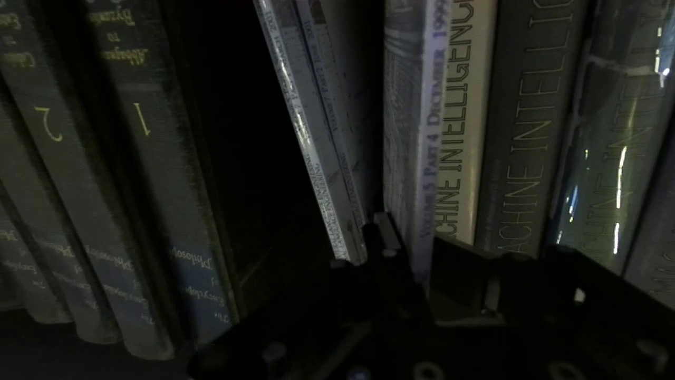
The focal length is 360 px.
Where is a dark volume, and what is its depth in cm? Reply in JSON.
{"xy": [540, 25], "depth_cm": 16.7}
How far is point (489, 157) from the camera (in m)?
0.205
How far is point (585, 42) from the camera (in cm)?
16.9
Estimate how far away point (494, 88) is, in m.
0.188
